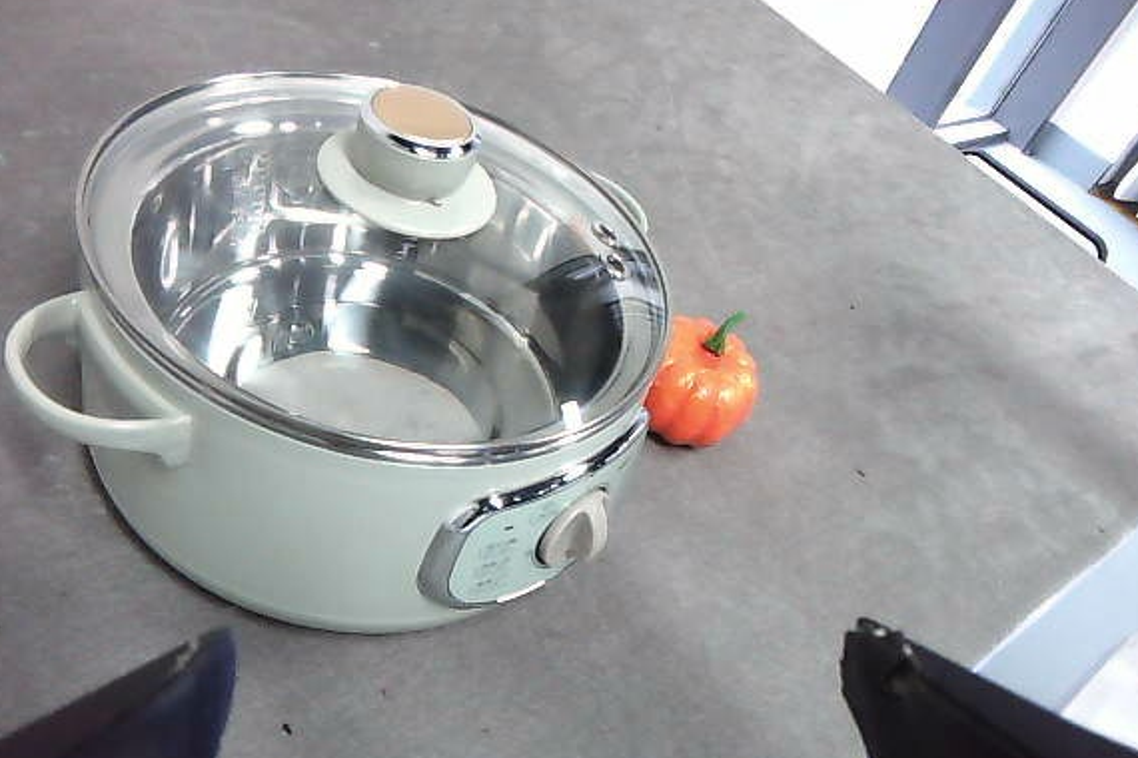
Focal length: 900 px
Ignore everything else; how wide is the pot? 22.6 centimetres
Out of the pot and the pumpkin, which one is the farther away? the pumpkin
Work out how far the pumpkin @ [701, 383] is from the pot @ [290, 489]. 27.6 centimetres
